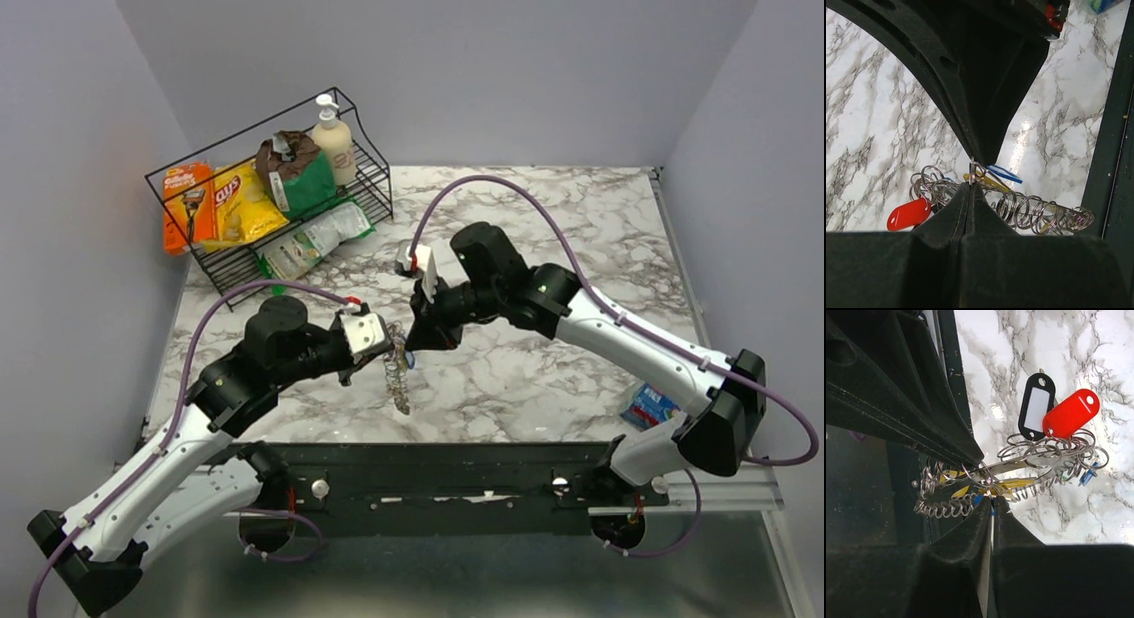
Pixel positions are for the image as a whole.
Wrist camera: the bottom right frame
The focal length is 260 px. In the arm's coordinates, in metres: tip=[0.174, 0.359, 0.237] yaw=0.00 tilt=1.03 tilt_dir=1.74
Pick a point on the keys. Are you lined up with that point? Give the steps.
Keys: pixel (1011, 483)
Where the gripper would land if lowered vertically: (1043, 501)
Gap right in the image ≈ 0.006 m, ignoring height (the point only appears left of the landing spot because of the viewpoint)
Gap up in the image ≈ 0.011 m
Image right, in the arm's axes = (cos(yaw), sin(yaw)) = (cos(0.00), sin(0.00)) = (1.000, 0.000)
Image up, in the arm's axes = (-sin(yaw), cos(yaw)) = (0.000, 1.000)
Move = gap right × image right + gap up × image up = 0.006 × (1.000, 0.000) + 0.011 × (0.000, 1.000) = (0.006, 0.011) m
Target = tip + move = (0.174, 0.359) + (0.006, 0.011) = (0.180, 0.370) m
Length of the move = √(0.006² + 0.011²) = 0.013 m
Lined up (within 0.02 m)? 0.013 < 0.02, so yes
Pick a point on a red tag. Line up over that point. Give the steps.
Red tag: pixel (1070, 414)
Where the gripper would land if lowered vertically: (1043, 501)
Gap right in the image ≈ 0.045 m
Gap up in the image ≈ 0.058 m
Image right, in the arm's axes = (cos(yaw), sin(yaw)) = (cos(0.00), sin(0.00)) = (1.000, 0.000)
Image up, in the arm's axes = (-sin(yaw), cos(yaw)) = (0.000, 1.000)
Move = gap right × image right + gap up × image up = 0.045 × (1.000, 0.000) + 0.058 × (0.000, 1.000) = (0.045, 0.058) m
Target = tip + move = (0.174, 0.359) + (0.045, 0.058) = (0.219, 0.417) m
Length of the move = √(0.045² + 0.058²) = 0.073 m
Lined up already (within 0.02 m)? 0.073 ≥ 0.02, so no
